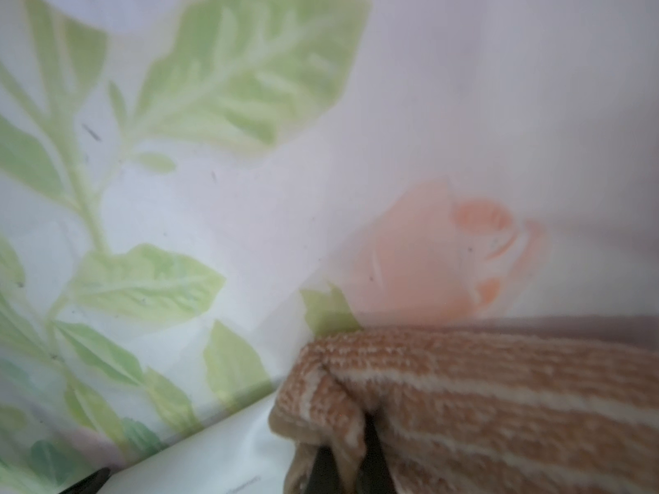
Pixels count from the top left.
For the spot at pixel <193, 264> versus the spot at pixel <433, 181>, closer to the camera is the spot at pixel <433, 181>.
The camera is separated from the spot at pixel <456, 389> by 0.069 m.
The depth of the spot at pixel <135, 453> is 0.151 m.
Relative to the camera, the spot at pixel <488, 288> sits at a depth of 0.068 m.
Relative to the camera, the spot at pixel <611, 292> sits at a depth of 0.061 m.
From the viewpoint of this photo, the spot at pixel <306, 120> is 0.063 m away.
